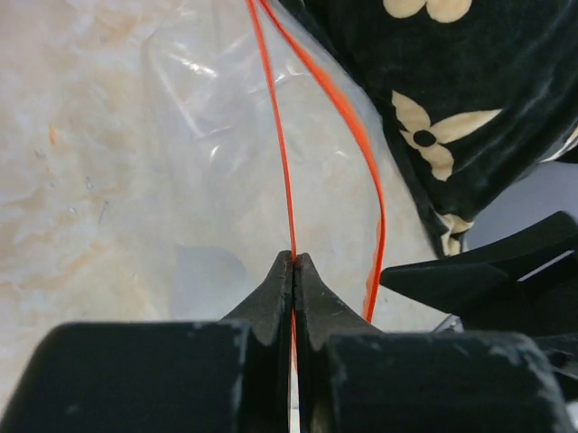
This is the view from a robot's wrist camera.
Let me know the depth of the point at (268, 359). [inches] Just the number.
1.8
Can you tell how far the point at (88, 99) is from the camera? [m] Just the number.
0.294
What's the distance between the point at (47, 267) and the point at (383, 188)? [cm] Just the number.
42.9
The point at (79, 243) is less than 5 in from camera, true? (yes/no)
no
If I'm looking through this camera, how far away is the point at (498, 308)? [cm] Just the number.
23.0
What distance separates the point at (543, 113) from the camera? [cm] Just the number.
44.6
